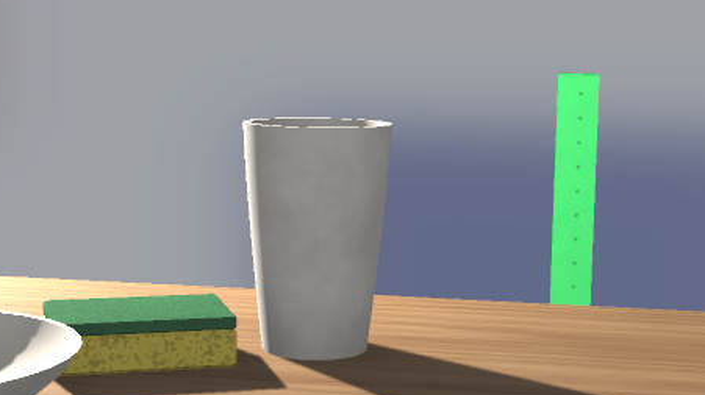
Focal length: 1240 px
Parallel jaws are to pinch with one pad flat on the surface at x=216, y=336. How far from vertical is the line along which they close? 86 degrees.
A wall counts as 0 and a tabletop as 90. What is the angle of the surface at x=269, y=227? 5 degrees.
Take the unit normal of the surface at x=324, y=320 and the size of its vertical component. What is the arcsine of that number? 6 degrees.
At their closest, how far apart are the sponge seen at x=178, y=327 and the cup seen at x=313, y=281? 1.7 cm.
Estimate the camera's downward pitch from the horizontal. 7 degrees.
